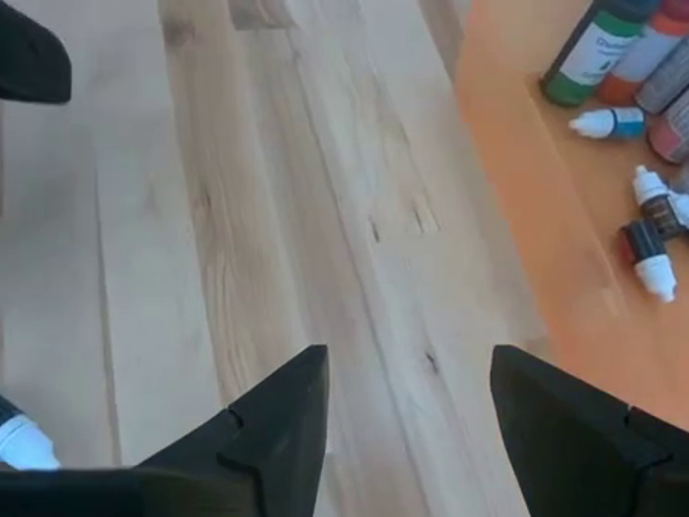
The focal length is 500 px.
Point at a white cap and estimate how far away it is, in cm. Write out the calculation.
Position in the image: (656, 273)
Opposite edges: (650, 257), (665, 302)
Span in the image = sqrt((665 - 650)^2 + (302 - 257)^2) = 47 px
Real span ≈ 2.6 cm
Distance from the camera = focal length * real span / span in the image = 500 * 2.6 / 47 = 27.7 cm
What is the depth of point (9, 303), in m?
0.225
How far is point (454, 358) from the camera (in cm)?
25.0
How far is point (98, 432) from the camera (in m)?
0.210
